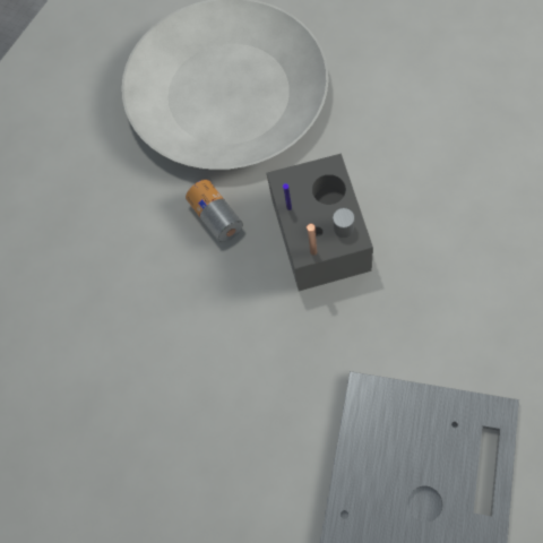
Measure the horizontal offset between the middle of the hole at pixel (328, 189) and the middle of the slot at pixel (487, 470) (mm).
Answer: Approx. 248mm
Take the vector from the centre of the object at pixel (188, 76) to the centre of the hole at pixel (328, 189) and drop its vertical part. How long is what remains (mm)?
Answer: Approx. 160mm
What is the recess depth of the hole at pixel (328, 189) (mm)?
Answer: Approx. 22mm
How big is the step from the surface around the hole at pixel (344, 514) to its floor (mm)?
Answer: Approx. 4mm
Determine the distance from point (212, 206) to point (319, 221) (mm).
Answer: Approx. 98mm
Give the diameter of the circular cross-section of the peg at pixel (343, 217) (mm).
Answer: Approx. 16mm
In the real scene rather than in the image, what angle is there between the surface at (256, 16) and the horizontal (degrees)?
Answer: Approx. 31 degrees
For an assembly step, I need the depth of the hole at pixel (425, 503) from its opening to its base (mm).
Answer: Approx. 6mm
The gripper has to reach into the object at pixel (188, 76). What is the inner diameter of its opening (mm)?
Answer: Approx. 184mm
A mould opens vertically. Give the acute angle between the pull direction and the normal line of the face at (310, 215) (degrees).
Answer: Approx. 0 degrees
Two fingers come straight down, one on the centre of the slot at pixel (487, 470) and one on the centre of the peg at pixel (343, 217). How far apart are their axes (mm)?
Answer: Approx. 211mm
